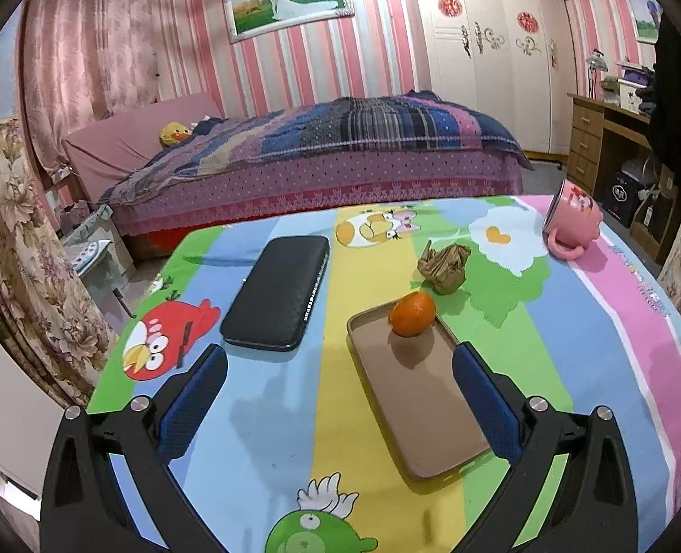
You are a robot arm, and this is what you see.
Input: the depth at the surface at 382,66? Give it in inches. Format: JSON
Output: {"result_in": 86.2}
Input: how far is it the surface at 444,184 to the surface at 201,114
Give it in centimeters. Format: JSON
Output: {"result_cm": 259.5}
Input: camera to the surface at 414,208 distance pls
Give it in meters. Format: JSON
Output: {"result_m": 0.366}
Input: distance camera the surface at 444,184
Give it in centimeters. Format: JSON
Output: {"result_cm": 96.2}
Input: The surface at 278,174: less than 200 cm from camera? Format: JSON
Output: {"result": true}
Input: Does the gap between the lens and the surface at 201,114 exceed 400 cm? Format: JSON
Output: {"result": false}
